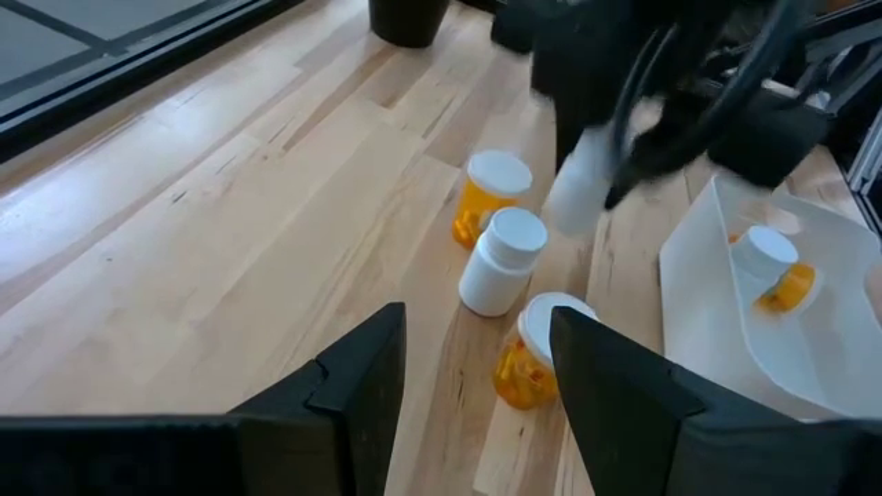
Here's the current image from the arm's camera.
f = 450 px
The white cap at column 500, row 174 is the target. How far do I shift sideways and vertically to align? Give it in m.
Answer: Move 0.028 m right and 0.000 m up to align with the white cap at column 500, row 174.
Checking alignment with the bottle at column 500, row 266: does the arm go left or right?
Answer: It's right for the bottle at column 500, row 266.
How far is the white cap at column 500, row 174 from me, looking through this camera? Give it in m.
Answer: 0.310 m.
Robot, how far forward along the tool axis is the bottle at column 500, row 266 from your fingertips? Give it in m.
Answer: About 0.158 m along the axis.
